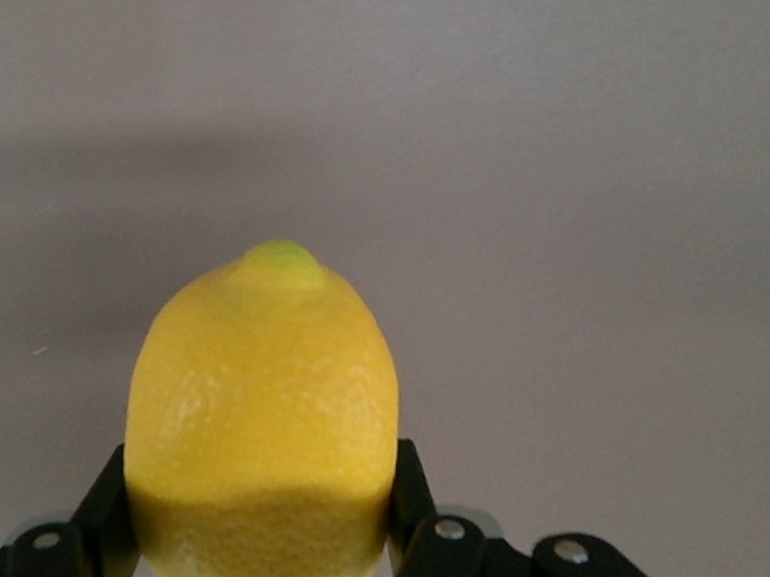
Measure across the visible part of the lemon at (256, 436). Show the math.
Real size ≈ 6.0 cm
Opposite edges: (125, 436), (396, 436)
Size in the image = 396 - 125 = 271 px
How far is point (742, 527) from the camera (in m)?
0.46
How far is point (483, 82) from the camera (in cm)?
38.5
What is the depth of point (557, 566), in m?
0.10
